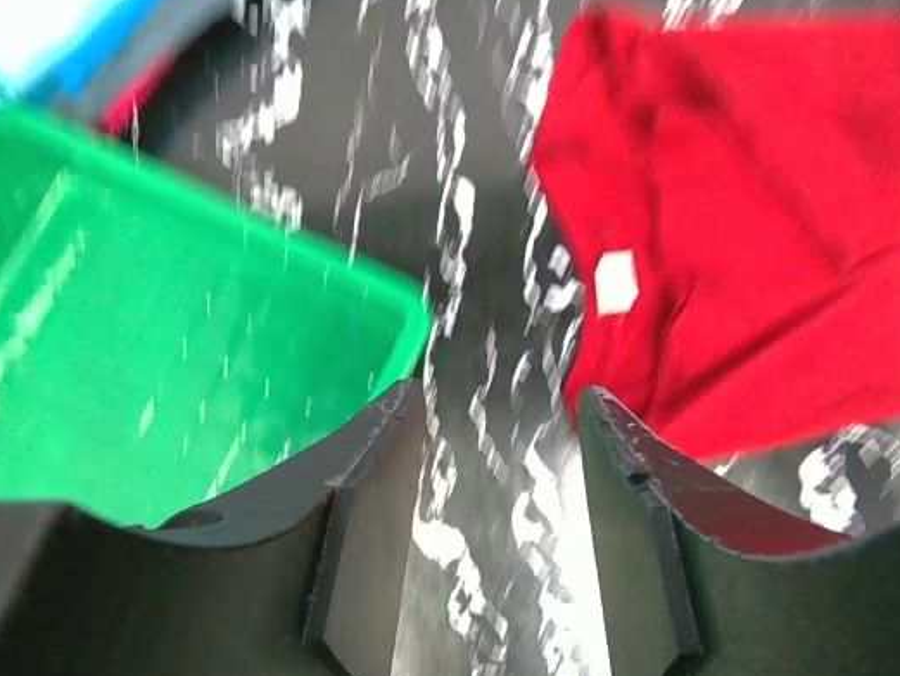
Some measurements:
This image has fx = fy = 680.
**Question:** Is the small white label thinner than 50 mm in width?
**Answer:** yes

**Question:** left or right: which way should the red cloth @ (826, 191) move to be centred horizontally in the shot?
**Answer:** left

**Question:** In the camera view, which way is the small white label from the red cloth @ (826, 191): left or right?
**Answer:** left

